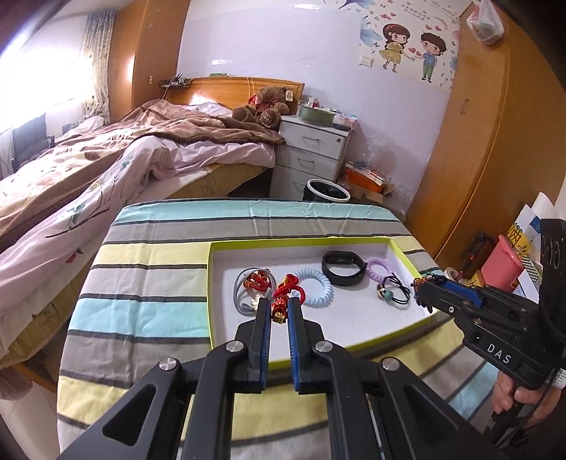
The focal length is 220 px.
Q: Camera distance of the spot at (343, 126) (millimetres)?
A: 1079
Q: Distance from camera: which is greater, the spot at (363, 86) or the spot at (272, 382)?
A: spot at (363, 86)
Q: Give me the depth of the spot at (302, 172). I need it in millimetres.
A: 1249
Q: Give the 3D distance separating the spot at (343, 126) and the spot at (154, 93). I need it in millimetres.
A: 1888
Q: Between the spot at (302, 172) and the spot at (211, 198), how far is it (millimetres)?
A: 983
